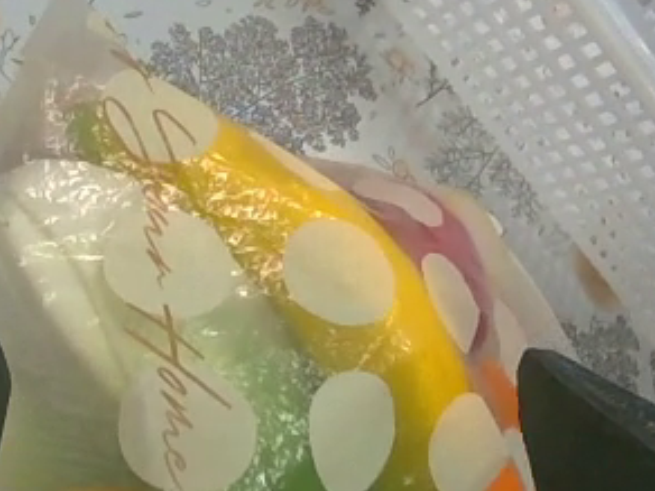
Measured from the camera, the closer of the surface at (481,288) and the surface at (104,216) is the surface at (104,216).
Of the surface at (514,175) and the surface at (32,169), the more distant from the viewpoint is the surface at (514,175).
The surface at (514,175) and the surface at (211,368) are 31.2 cm apart.
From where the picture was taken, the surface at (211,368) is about 18.5 cm away.
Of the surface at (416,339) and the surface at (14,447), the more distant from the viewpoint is the surface at (416,339).
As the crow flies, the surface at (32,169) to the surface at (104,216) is 2.2 cm.
